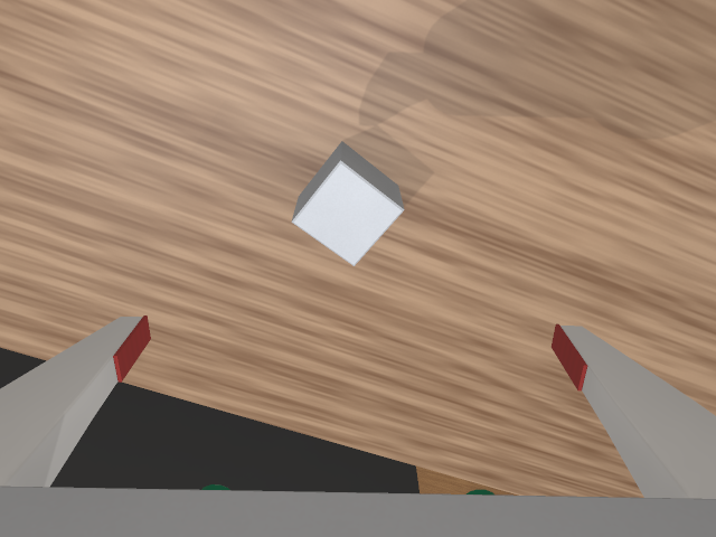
distance from camera to the cube located at (348, 205) (inches): 8.5
depth order the spot at (187, 71) vs the spot at (591, 285) - farther: spot at (591, 285)
depth to the spot at (266, 468) (inches): 28.8
the spot at (22, 31) / the cube located at (348, 205) distance (inches): 6.0
